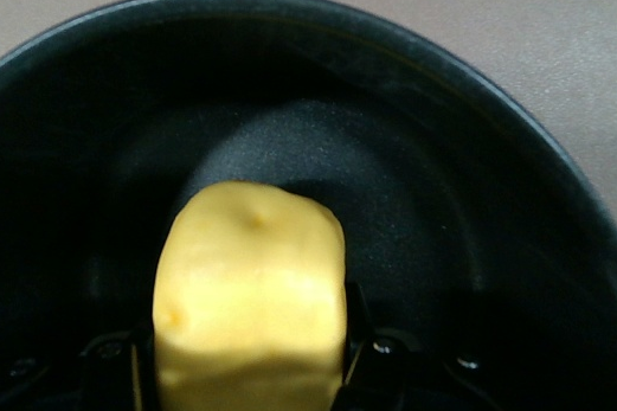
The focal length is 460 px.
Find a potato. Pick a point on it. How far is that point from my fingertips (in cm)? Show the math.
Where the fingertips would meet: at (261, 304), depth ≈ 16.4 cm
Potato: at (249, 308), depth ≈ 11.7 cm
Forward = object depth - fingertip depth = 11.7 - 16.4 = -4.7 cm
Right of the fingertips ≈ 0.0 cm
Down from the fingertips ≈ -1.6 cm
Straight-line distance = sqrt(forward^2 + right^2 + down^2) = sqrt((-4.7)^2 + 0.0^2 + (-1.6)^2) = 5.0 cm
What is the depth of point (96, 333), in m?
0.16
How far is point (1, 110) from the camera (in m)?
0.10
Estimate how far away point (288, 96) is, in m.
0.17
